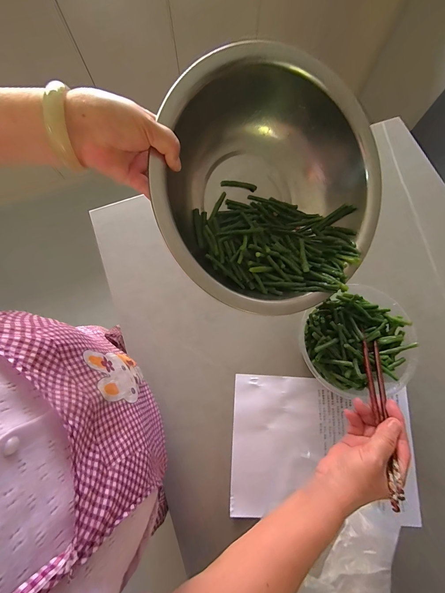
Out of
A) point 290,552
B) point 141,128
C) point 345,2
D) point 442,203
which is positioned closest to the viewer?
point 141,128

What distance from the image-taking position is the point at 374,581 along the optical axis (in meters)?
0.348

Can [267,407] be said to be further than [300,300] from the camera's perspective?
Yes

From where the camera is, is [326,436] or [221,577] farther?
[326,436]

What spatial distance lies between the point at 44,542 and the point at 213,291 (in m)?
0.241

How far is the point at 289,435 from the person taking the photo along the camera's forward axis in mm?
420

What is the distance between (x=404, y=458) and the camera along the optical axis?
297 millimetres

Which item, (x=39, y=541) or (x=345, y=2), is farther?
(x=345, y=2)

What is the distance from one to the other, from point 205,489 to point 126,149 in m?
0.481

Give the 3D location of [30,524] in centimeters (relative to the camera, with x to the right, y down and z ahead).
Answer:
(-12.2, 14.5, 16.4)

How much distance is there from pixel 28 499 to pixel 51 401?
0.060 metres

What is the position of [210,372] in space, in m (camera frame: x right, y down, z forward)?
(-0.020, 0.130, 0.445)

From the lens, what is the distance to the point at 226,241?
1.176 feet

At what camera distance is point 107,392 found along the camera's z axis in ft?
0.883

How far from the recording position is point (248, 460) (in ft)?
1.353

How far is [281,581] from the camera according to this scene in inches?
10.54

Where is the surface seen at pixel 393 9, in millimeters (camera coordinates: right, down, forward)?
(829, -1390, 1253)

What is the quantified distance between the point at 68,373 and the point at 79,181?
171.9 centimetres

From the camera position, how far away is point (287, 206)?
0.425 meters

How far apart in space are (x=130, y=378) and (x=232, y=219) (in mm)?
261

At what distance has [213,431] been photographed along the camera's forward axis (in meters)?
0.424

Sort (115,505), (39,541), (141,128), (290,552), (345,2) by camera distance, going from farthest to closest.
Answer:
1. (345,2)
2. (290,552)
3. (141,128)
4. (115,505)
5. (39,541)

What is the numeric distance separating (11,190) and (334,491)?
75.57 inches
